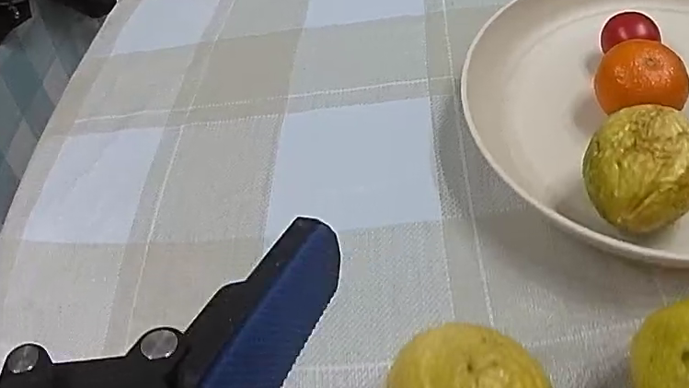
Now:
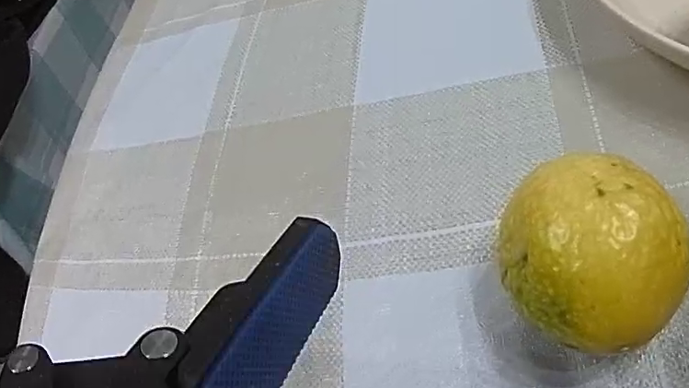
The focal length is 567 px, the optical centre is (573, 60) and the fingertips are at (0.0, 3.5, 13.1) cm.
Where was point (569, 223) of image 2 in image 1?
out of view
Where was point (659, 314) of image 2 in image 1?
out of view
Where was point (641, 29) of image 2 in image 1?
[526, 197]
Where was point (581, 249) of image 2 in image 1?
out of view
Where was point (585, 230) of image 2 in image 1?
out of view
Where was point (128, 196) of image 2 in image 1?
[58, 292]
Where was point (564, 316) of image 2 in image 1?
out of view
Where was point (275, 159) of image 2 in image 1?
[193, 280]
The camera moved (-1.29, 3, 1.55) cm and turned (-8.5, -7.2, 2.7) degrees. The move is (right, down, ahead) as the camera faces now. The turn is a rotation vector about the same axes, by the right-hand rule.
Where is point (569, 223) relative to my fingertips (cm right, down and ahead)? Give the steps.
In image 1: out of view, so can't triangulate
Depth by eye ≈ 12.4 cm
Right of the camera = (x - centre x) * depth / focal length = (569 - 573) * 12.4 / 567 = -0.1 cm
Down from the camera = (y - centre y) * depth / focal length = (223 - 60) * 12.4 / 567 = 3.6 cm
From the fingertips = (right, down, depth) - fingertips = (-0.1, 3.6, 12.4) - (0.0, 3.5, 13.1) = (-0.1, 0.1, -0.7) cm
Would the fingertips close on that exact spot? yes
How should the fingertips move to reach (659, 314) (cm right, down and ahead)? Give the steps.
In image 1: out of view, so can't triangulate
Depth by eye ≈ 12.1 cm
Right of the camera ≈ 2.0 cm
Down from the camera ≈ 5.9 cm
From the fingertips = (right, down, depth) - fingertips = (2.0, 5.9, 12.1) - (0.0, 3.5, 13.1) = (2.0, 2.4, -1.0) cm
Would the fingertips close on that exact spot? no
